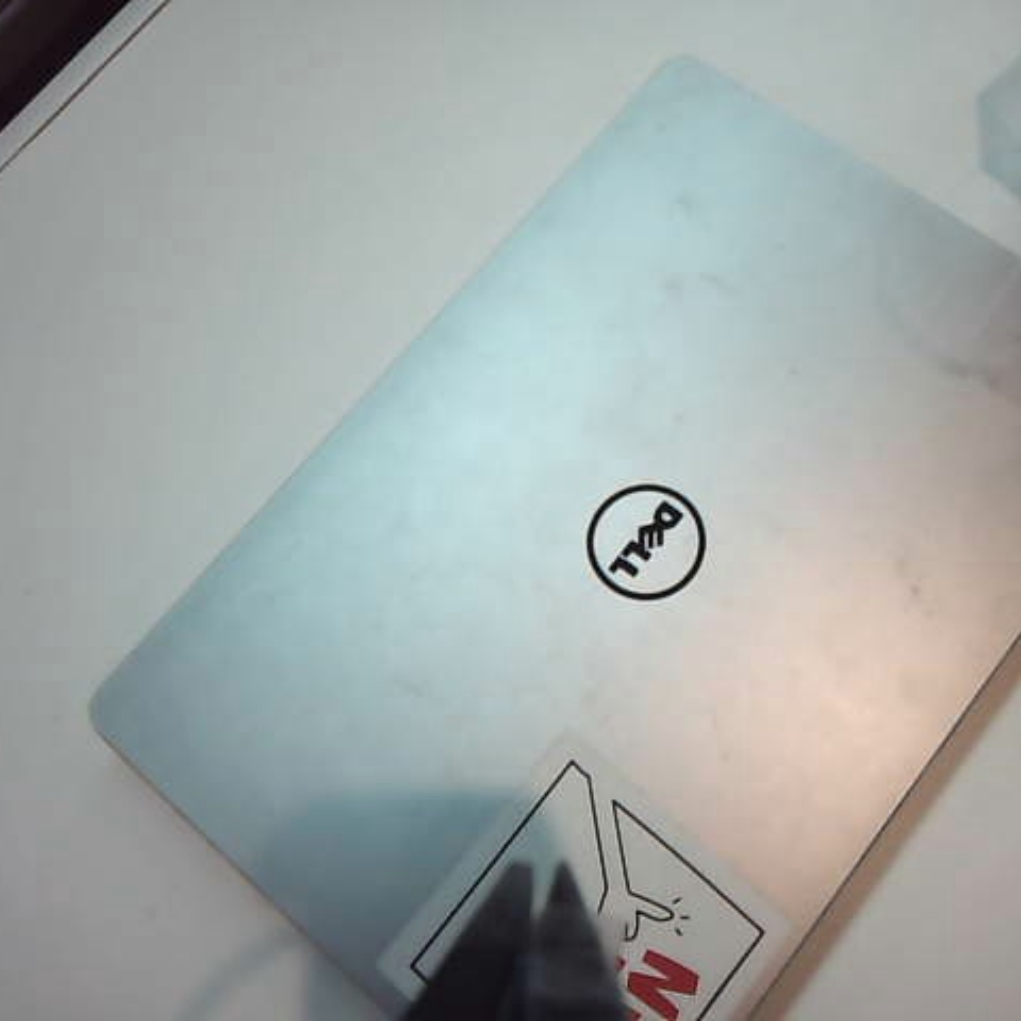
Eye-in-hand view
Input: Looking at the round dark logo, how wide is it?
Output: about 3.9 centimetres
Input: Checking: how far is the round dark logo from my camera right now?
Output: about 32.4 centimetres
